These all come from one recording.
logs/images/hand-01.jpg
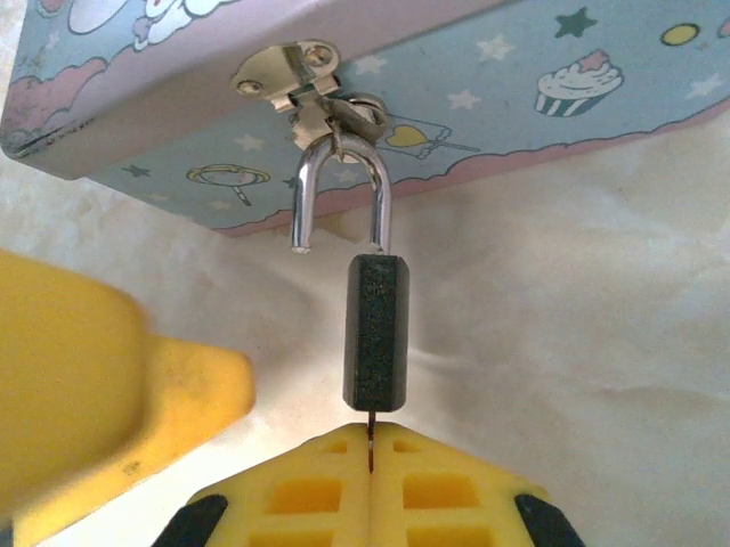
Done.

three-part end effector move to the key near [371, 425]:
Right by 0.1 cm, up by 0.8 cm, back by 0.2 cm
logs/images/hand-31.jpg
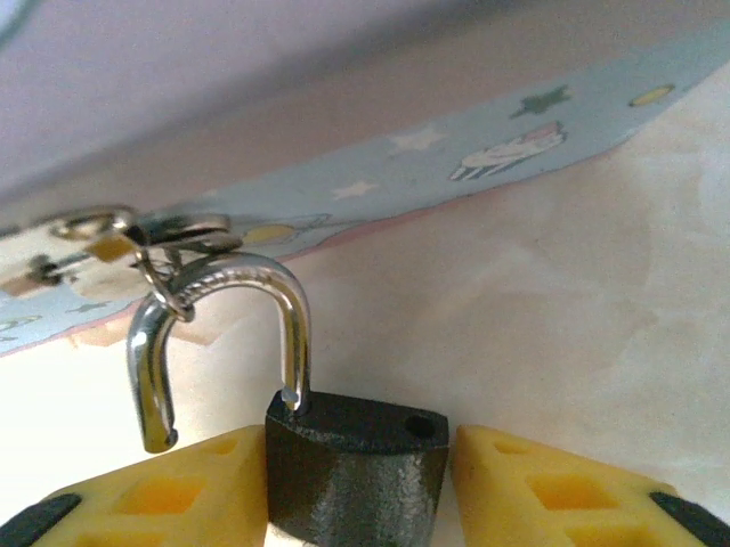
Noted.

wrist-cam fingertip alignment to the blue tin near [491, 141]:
Right by 1.6 cm, up by 6.3 cm
